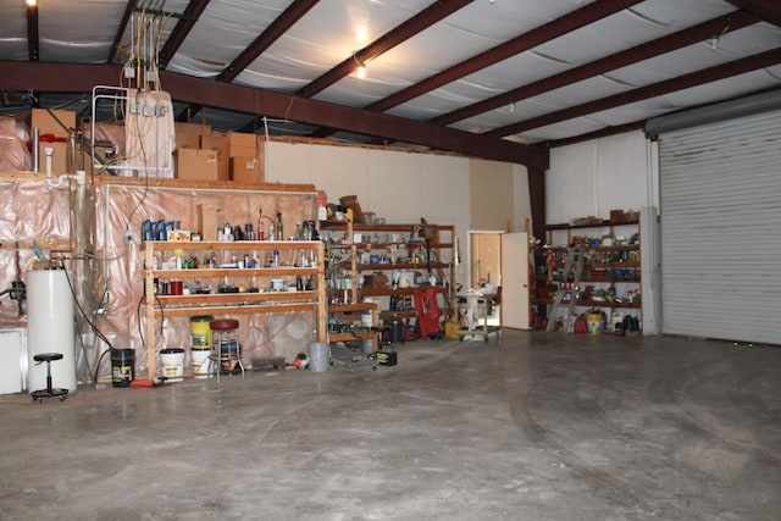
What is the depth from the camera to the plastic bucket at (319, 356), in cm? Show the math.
Edge pixels: (319, 341), (319, 372)
Real size across the line of sight: about 39.5 cm
Size in pixels = 372 - 341 = 31 px
Focal length: about 640 px
Depth = focal length * real size / size in pixels = 640 * 39.5 / 31 = 815.5 cm
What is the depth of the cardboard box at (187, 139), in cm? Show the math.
Edge pixels: (175, 139), (200, 141)
Real size across the line of sight: about 36.6 cm
Size in pixels = sqrt((200 - 175)^2 + (141 - 139)^2) = 25 px
Depth = focal length * real size / size in pixels = 640 * 36.6 / 25 = 937.0 cm
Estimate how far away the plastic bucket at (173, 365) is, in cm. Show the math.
Edge pixels: (171, 348), (171, 381)
Real size across the line of sight: about 40.2 cm
Size in pixels = 381 - 348 = 33 px
Depth = focal length * real size / size in pixels = 640 * 40.2 / 33 = 779.6 cm
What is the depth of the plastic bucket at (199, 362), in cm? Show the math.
Edge pixels: (201, 349), (201, 378)
Real size across the line of sight: about 36.1 cm
Size in pixels = 378 - 349 = 29 px
Depth = focal length * real size / size in pixels = 640 * 36.1 / 29 = 796.7 cm
